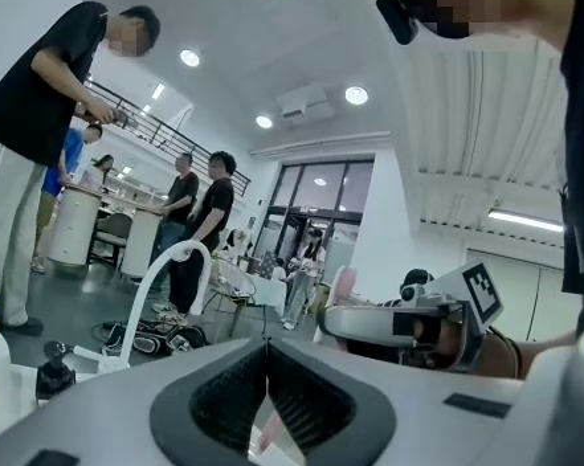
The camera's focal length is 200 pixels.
pixel column 286, row 121 distance to camera (m): 5.87
pixel column 303, row 279 ↔ pixel column 301, row 302 distance (m): 0.34
front-most of pixel column 303, row 279, pixel column 441, row 245: pixel column 303, row 279
nearer to lens (pixel column 431, row 215 / pixel column 301, row 302): pixel column 301, row 302
pixel column 358, row 193–pixel column 441, row 245 distance (m): 2.46
closest to lens, pixel column 358, row 193 or pixel column 386, row 285: pixel column 386, row 285
estimated 3D distance, pixel column 431, row 215 to pixel column 286, row 121 (m): 4.82
